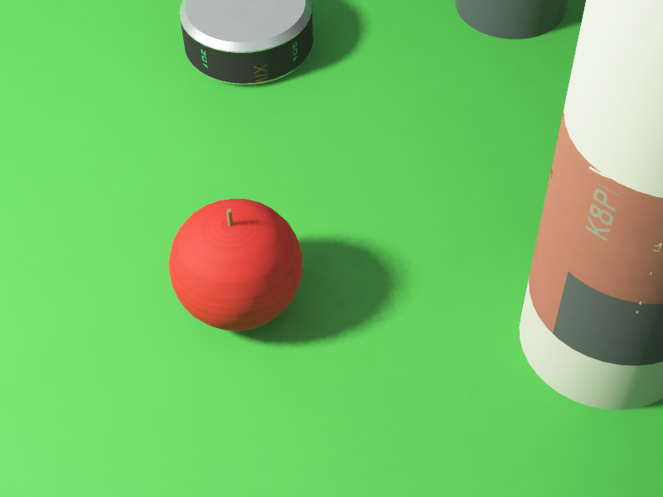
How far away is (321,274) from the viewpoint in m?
0.590

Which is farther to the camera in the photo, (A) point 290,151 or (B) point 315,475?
(A) point 290,151

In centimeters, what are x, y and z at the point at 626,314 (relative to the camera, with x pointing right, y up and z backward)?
(13.0, -2.9, -47.3)

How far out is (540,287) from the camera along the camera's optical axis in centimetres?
50.8

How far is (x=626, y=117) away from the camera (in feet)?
1.299

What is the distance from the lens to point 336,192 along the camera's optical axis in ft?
2.061

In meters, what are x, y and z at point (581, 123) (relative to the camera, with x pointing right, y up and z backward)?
(0.098, 0.049, -0.422)

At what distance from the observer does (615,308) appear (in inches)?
18.58

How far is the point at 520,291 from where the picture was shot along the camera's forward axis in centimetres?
58.0

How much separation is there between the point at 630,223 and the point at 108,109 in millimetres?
366

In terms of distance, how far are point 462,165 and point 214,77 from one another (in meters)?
0.170

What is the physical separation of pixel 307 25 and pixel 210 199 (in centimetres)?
13.6

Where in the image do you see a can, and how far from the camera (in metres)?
(246, 38), 0.664 metres

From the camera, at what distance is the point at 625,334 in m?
0.483

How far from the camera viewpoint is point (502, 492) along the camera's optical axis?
0.505 metres

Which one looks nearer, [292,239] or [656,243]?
[656,243]

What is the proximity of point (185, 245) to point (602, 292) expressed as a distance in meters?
0.202

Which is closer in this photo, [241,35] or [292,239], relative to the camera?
[292,239]
